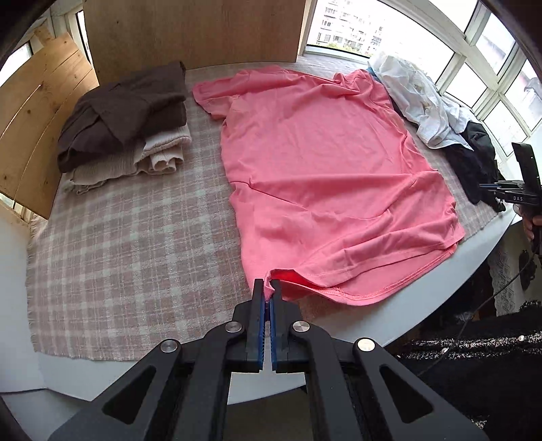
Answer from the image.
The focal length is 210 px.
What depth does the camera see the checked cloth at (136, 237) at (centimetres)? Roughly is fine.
23
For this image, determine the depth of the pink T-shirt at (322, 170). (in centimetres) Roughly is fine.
29
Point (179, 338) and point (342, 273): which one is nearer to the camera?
point (179, 338)
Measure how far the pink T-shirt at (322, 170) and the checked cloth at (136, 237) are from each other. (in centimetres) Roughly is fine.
27
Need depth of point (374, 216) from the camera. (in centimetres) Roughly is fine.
27
